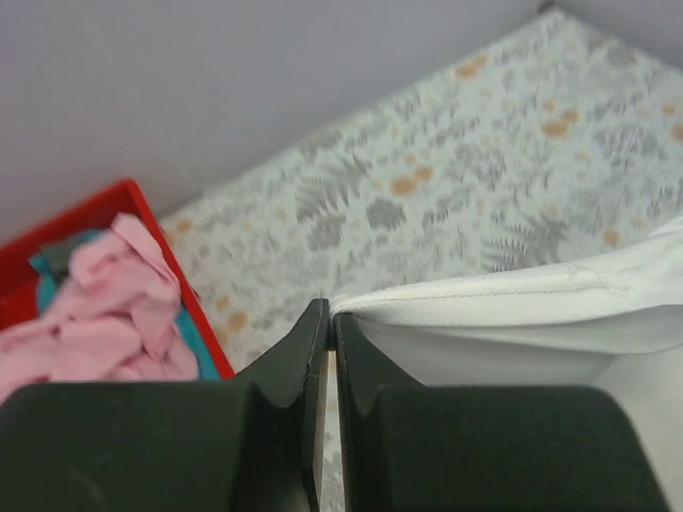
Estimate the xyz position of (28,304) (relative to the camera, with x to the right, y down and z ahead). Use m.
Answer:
(-0.458, 0.067, 0.621)

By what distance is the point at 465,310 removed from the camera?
0.447 ft

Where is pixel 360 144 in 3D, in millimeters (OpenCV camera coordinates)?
(46, -194, 706)

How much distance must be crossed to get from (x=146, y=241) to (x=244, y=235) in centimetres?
14.2

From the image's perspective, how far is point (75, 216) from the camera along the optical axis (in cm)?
62.1

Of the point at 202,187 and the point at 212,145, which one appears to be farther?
the point at 202,187

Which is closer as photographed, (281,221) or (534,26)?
(281,221)

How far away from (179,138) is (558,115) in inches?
23.73

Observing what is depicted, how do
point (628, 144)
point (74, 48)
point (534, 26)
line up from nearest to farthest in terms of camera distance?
point (74, 48) → point (628, 144) → point (534, 26)

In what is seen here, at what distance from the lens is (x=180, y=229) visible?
669 mm

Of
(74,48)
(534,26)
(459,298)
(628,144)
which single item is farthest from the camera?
(534,26)

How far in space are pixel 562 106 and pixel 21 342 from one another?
2.799ft

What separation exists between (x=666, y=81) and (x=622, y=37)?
0.470 feet

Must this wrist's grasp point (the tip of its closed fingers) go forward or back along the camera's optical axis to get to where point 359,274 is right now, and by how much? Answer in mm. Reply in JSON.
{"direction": "forward", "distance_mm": 429}

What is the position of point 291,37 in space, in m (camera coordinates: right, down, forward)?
(-0.061, -0.326, 0.611)

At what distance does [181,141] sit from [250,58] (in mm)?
161

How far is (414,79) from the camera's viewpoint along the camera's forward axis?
2.617 ft

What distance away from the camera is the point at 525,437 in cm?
3.1

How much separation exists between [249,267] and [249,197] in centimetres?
13.1

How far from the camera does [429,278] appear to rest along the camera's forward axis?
559 mm

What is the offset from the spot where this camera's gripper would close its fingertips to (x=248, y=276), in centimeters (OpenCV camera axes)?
(-12.1, 0.6, 45.5)

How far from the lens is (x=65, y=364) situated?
18.27 inches

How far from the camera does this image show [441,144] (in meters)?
0.679

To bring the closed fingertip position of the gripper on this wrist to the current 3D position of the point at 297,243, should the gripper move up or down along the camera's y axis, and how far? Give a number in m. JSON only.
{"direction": "up", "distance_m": 0.042}

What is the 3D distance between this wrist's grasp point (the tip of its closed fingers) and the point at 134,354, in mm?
418

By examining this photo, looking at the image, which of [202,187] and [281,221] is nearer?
[281,221]

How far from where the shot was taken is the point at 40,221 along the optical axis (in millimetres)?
614
